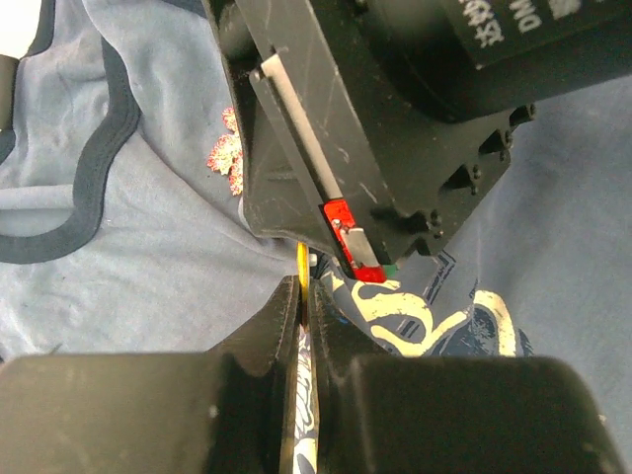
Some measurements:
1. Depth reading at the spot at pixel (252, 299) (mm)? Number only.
178
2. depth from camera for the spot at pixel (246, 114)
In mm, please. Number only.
118
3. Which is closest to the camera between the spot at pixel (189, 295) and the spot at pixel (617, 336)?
spot at pixel (617, 336)
